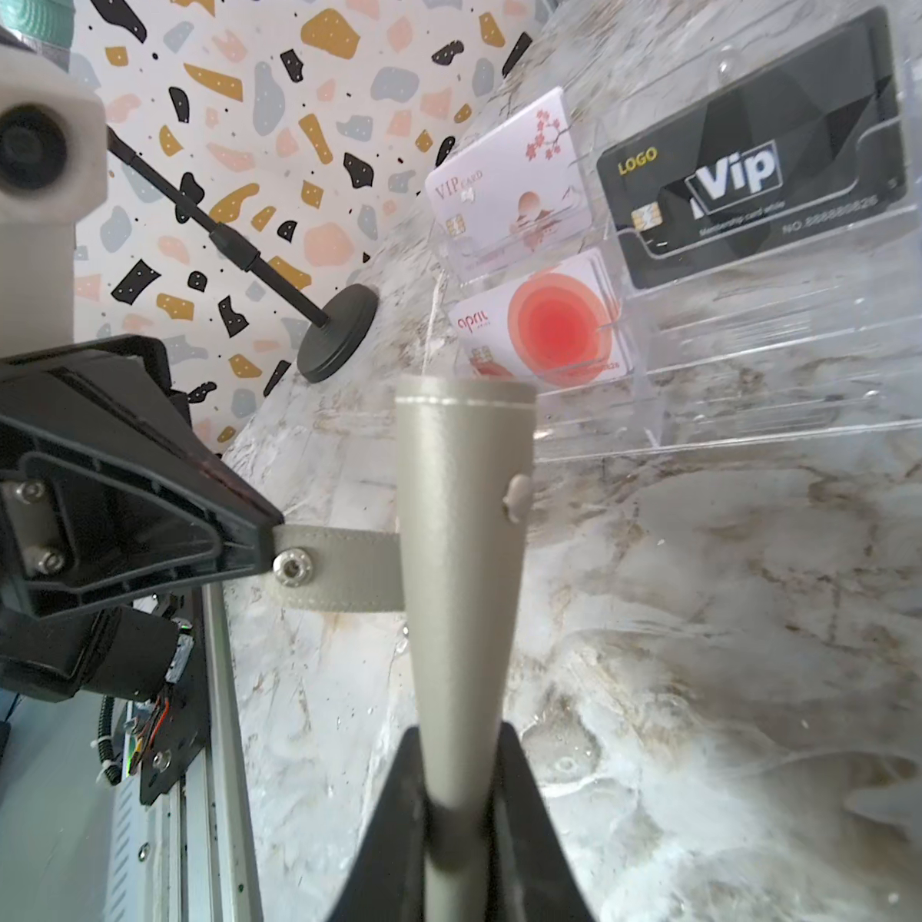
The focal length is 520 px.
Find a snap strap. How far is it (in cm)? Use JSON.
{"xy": [347, 572], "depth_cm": 14.0}
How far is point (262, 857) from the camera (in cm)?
28.5
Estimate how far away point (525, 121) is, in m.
0.237
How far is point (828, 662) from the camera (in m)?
0.165
